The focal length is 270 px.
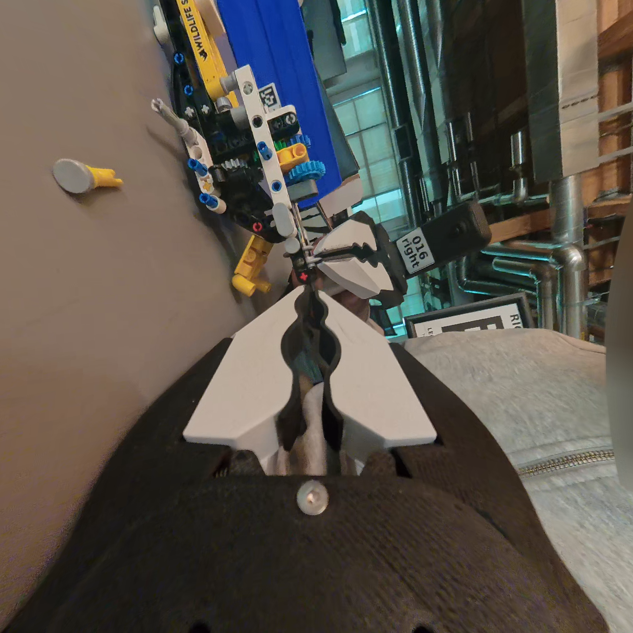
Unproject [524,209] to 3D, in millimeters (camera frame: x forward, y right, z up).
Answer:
(3057, 2389, 1228)

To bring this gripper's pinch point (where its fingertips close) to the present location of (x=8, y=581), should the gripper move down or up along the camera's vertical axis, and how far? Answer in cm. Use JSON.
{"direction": "down", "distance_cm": 5.7}

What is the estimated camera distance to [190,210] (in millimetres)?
134

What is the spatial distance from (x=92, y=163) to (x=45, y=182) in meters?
0.022

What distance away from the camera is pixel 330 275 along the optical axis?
6.56 inches

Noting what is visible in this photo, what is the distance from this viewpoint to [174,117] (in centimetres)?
11.9

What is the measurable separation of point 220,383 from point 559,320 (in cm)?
307.5

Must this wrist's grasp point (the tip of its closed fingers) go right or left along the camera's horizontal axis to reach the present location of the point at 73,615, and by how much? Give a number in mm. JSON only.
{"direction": "left", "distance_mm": 34}

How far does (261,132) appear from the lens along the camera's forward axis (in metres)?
0.131

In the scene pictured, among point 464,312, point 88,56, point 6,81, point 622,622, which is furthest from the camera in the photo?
point 464,312

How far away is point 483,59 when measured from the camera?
3.260 m

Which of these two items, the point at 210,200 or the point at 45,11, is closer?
the point at 45,11

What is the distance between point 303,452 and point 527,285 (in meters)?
3.726

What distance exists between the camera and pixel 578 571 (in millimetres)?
131

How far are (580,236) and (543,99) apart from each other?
3.711ft

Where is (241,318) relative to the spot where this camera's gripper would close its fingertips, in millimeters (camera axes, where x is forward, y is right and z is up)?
(6, -45, -16)

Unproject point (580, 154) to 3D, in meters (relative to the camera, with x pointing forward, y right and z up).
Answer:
(2.028, 2.013, 1.240)

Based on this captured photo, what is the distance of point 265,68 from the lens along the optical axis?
14.74 inches

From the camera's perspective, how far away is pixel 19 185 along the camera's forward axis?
0.060m

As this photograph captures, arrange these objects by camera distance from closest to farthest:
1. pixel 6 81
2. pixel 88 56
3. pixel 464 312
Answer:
pixel 6 81 → pixel 88 56 → pixel 464 312

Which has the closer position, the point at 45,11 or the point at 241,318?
the point at 45,11

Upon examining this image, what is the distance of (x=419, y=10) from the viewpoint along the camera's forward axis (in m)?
4.080

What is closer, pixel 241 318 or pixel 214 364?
pixel 214 364

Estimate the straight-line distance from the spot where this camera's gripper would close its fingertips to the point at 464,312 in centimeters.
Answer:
68.8

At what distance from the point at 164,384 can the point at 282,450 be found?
0.119 meters

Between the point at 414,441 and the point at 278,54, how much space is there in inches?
19.68

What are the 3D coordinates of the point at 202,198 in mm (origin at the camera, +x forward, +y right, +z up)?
(132, -57, 59)
